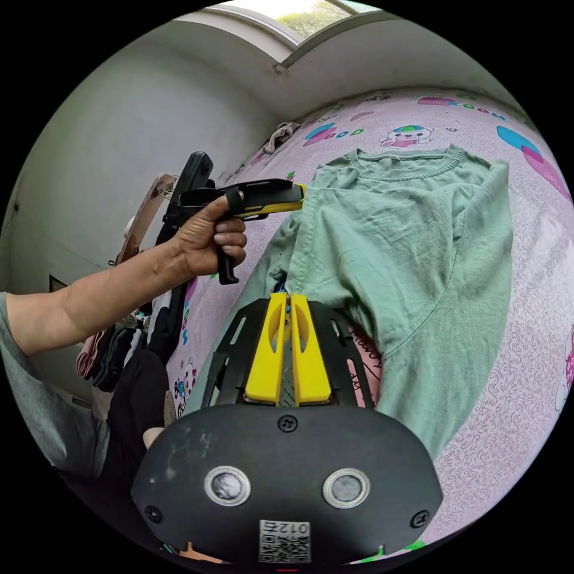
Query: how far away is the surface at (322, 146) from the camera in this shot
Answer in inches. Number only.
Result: 25.5
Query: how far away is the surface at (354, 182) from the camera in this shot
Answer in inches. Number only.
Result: 15.3
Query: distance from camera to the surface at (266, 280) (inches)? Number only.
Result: 16.6
